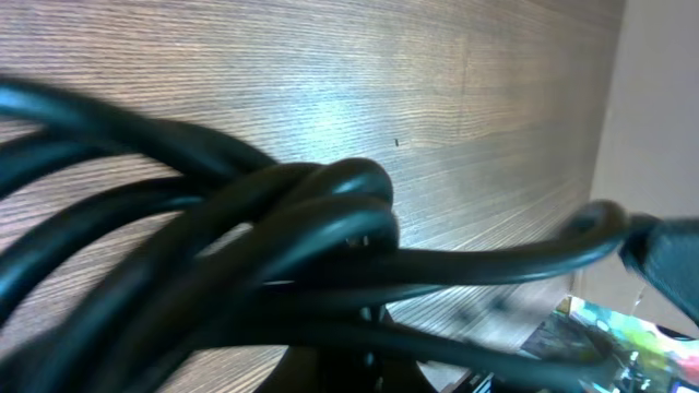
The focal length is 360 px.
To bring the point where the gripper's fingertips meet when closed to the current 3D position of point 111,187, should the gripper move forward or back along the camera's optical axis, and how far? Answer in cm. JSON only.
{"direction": "forward", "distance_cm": 7.6}

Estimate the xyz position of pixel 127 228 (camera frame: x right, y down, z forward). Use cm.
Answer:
(-11.4, 1.6, 17.9)

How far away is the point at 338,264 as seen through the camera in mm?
83

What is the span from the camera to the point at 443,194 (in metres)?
0.359

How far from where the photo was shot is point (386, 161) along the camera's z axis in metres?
0.293

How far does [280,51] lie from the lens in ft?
0.696

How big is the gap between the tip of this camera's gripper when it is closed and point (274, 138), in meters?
0.153

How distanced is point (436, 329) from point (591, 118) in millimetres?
465

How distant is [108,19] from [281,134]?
0.102 metres

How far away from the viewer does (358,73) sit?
0.836 feet

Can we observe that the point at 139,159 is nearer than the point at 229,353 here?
Yes

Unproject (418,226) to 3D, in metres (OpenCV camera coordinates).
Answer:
(0.066, 0.028, 0.343)

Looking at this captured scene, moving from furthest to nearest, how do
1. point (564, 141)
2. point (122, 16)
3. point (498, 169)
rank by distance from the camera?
point (564, 141) → point (498, 169) → point (122, 16)

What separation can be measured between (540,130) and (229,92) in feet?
1.401

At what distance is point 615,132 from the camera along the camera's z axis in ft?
2.091

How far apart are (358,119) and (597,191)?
628 millimetres

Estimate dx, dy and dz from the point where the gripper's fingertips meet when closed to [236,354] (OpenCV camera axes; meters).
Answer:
(-0.076, 0.073, 0.144)

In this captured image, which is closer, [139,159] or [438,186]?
[139,159]

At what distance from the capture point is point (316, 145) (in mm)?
244

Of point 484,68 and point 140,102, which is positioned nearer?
point 140,102

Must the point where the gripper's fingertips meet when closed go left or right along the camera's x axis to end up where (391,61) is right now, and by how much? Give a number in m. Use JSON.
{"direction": "right", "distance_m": 0.033}

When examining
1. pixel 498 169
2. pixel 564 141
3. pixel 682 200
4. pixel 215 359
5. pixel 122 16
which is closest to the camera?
pixel 122 16

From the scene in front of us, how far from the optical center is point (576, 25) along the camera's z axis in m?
0.480

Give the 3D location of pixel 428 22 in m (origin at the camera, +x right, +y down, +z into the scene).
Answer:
(0.064, -0.144, 0.291)

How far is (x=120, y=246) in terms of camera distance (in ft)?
0.584

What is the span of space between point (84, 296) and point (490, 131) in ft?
1.252

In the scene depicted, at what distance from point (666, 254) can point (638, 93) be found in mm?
660
